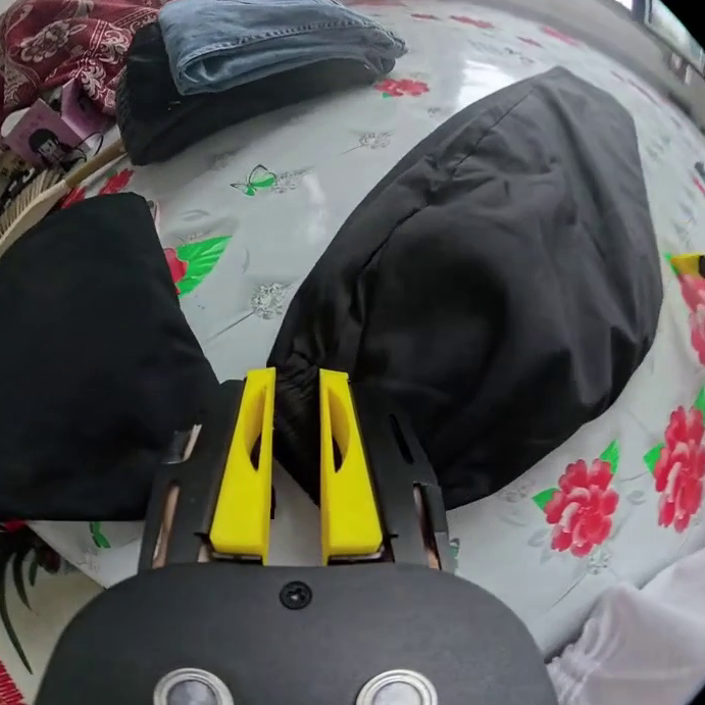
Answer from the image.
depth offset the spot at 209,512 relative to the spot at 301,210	-15 centimeters.
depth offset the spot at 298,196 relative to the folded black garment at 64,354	10 centimeters.
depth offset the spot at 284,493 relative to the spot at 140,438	3 centimeters.
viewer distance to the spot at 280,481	15 centimeters.
